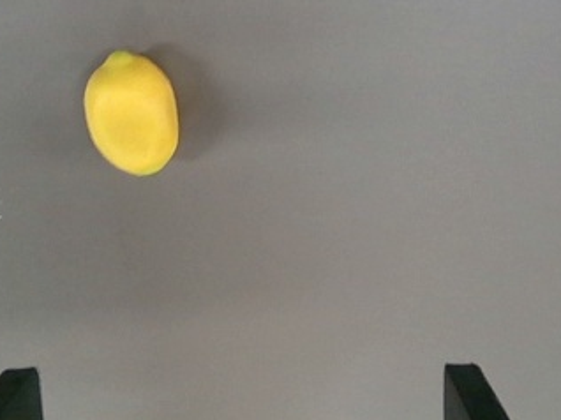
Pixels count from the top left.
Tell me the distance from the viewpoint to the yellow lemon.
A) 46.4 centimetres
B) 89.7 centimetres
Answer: A
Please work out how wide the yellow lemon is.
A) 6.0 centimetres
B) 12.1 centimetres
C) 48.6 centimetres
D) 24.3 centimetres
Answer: A
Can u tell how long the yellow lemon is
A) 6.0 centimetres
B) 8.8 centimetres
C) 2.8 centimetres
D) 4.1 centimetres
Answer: B
